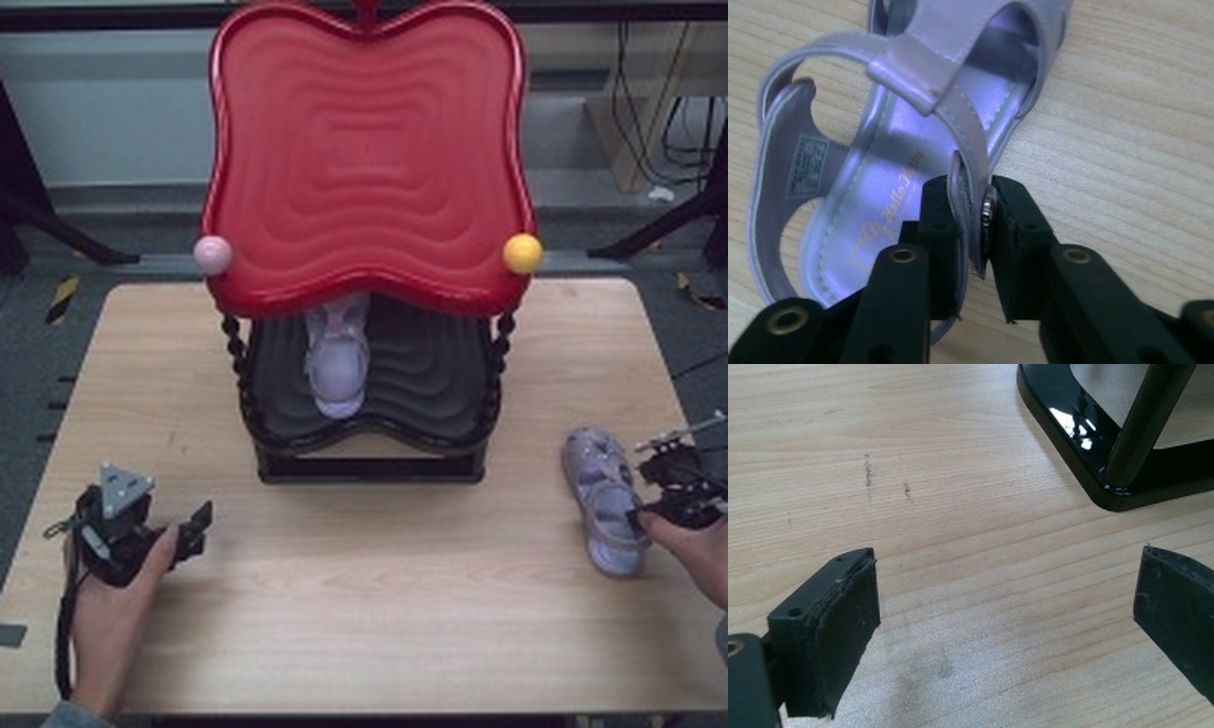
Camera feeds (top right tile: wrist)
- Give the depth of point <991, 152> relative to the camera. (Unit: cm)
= 13
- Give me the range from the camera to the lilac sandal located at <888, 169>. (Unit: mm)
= 130
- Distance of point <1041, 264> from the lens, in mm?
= 75
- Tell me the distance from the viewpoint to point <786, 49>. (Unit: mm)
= 132
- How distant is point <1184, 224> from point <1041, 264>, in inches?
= 4
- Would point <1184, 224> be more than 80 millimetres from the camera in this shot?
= yep
